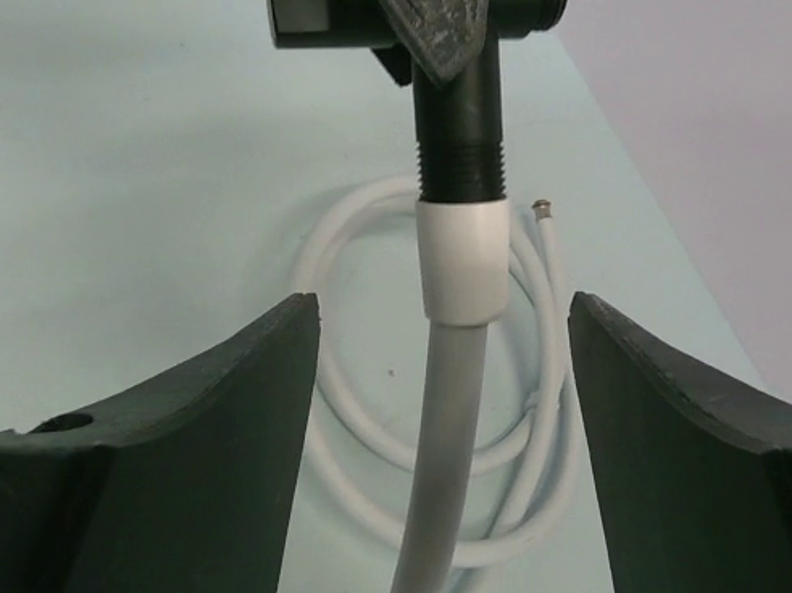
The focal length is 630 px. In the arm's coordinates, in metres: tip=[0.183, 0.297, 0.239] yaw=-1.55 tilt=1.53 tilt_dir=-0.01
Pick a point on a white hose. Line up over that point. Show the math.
White hose: pixel (549, 432)
Spot straight below the gripper: (442, 306)
Error right in the picture ≈ 0.235 m
Error up in the picture ≈ 0.074 m (measured parallel to the ground, though from here the point appears below the landing spot)
Picture right, in the arm's axes = (cos(yaw), sin(yaw)) = (cos(-1.55), sin(-1.55)) = (0.021, -1.000)
Picture up, in the arm's axes = (-sin(yaw), cos(yaw)) = (1.000, 0.021)
Move = error right × picture right + error up × picture up = 0.235 × (0.021, -1.000) + 0.074 × (1.000, 0.021) = (0.079, -0.233) m
Goal = tip + move = (0.183, 0.297) + (0.079, -0.233) = (0.262, 0.064) m
Length of the move = √(0.079² + (-0.233)²) = 0.246 m
Lined up to begin with (within 0.02 m)? 0.246 ≥ 0.02, so no
